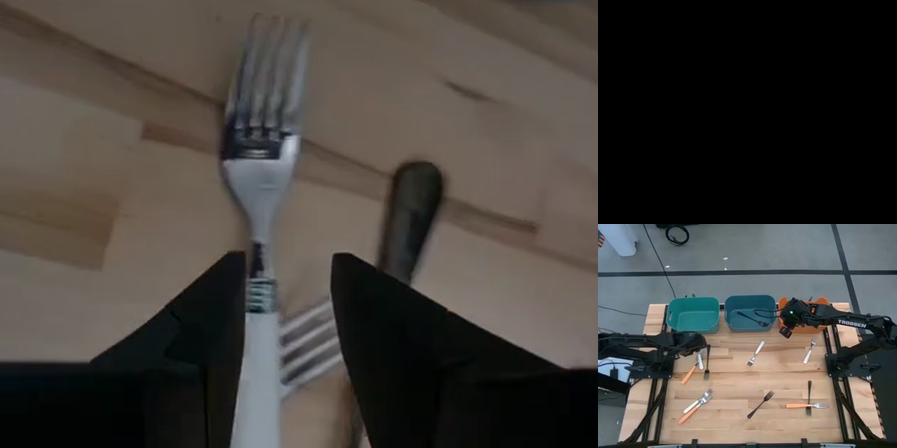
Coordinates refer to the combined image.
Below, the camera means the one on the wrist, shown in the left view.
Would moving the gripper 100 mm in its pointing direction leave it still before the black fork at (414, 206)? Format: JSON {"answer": false}
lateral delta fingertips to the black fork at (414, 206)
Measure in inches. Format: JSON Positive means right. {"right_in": 1.8}
